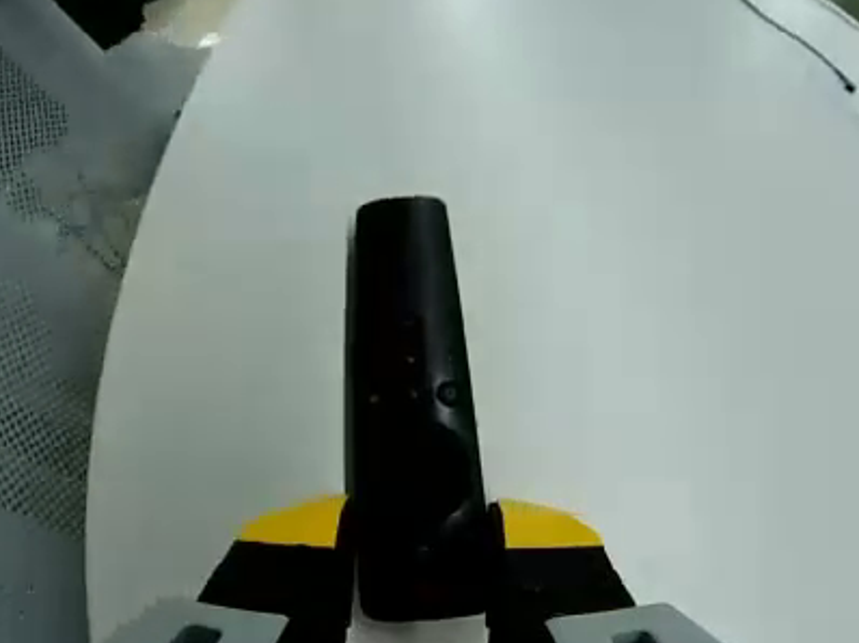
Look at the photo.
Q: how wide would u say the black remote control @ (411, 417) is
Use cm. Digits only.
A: 3.7
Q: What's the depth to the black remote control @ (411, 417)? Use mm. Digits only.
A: 125
